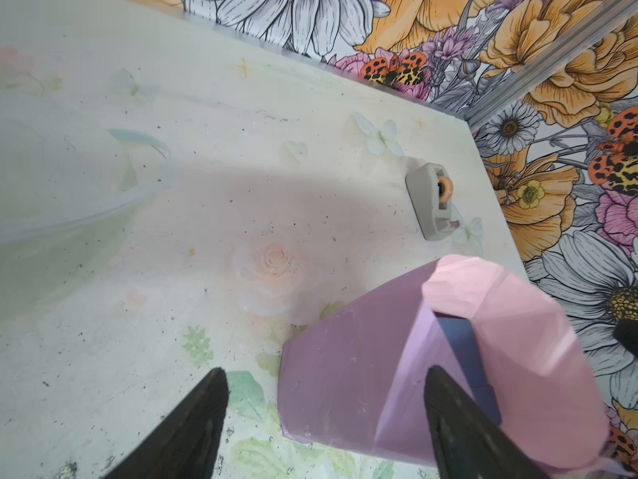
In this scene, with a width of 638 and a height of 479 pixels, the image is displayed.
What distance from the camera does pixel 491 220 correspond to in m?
0.579

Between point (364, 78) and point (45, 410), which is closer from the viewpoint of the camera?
point (45, 410)

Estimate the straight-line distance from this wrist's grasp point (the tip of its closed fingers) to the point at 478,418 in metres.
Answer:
0.047

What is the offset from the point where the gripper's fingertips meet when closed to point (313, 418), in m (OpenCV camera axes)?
(-0.006, 0.074, 0.106)

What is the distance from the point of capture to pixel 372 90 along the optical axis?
52.4 centimetres

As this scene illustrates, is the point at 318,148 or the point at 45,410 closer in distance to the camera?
the point at 45,410

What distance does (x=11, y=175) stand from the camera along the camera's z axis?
0.760ft

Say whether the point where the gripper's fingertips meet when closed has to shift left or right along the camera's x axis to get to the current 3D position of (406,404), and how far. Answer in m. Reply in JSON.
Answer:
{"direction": "right", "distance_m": 0.041}

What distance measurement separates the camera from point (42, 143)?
9.79 inches

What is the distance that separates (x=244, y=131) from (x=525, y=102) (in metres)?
0.688

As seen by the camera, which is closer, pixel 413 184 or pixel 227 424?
pixel 227 424

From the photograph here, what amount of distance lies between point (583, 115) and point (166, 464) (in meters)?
0.813

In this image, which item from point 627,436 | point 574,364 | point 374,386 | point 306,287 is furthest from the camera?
point 627,436

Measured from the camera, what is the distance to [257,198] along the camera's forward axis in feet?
1.084

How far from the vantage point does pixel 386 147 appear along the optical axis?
485 mm

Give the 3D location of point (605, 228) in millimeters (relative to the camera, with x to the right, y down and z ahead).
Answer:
(574, -20, 516)

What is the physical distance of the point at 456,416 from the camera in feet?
0.242

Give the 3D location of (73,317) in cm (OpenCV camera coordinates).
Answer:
(-19.3, 5.7, 22.2)

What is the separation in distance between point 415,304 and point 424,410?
1.91 inches

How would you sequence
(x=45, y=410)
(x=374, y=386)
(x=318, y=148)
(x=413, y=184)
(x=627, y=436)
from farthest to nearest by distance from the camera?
(x=627, y=436)
(x=413, y=184)
(x=318, y=148)
(x=45, y=410)
(x=374, y=386)

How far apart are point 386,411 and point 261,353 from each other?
0.170 m

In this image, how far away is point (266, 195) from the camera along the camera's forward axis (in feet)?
1.106

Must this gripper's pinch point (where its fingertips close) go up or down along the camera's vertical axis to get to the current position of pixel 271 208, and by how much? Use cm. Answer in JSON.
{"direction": "up", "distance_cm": 8.4}

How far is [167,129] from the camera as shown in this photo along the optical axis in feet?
1.005

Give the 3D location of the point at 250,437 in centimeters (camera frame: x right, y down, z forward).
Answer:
(-6.1, 16.6, 25.0)

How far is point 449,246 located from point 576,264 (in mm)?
329

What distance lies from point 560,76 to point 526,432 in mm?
725
